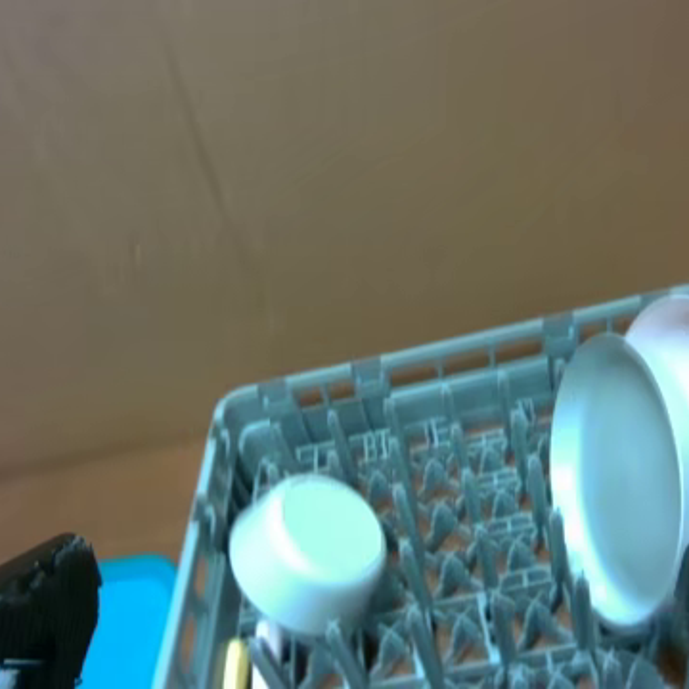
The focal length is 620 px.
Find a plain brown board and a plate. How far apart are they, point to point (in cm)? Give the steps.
Plain brown board: pixel (144, 201), depth ≈ 58.9 cm
Plate: pixel (624, 437), depth ≈ 41.9 cm
Difference across the image ≈ 43.9 cm
Depth difference = 58.9 - 41.9 = 17.0 cm
Straight-line distance = sqrt(difference across the image^2 + depth difference^2) = sqrt(43.9^2 + 17.0^2) = 47.1 cm
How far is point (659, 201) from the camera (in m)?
0.622
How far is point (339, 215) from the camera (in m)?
0.610
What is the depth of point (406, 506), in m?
0.544
